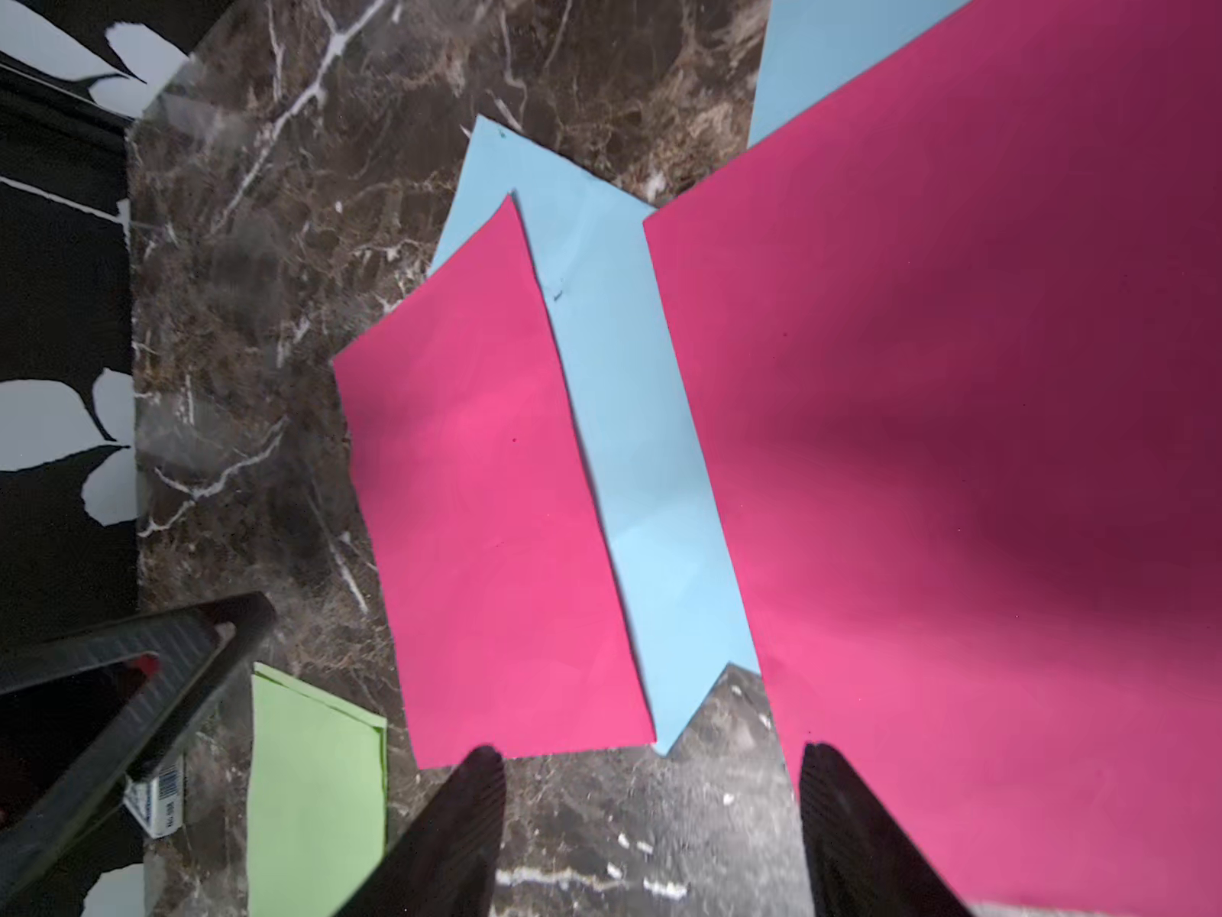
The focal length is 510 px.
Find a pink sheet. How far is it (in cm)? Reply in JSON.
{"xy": [518, 676], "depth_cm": 21.7}
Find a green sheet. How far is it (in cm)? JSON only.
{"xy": [315, 794], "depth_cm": 30.2}
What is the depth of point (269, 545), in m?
0.333
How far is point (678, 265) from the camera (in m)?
0.176
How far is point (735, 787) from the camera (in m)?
0.167
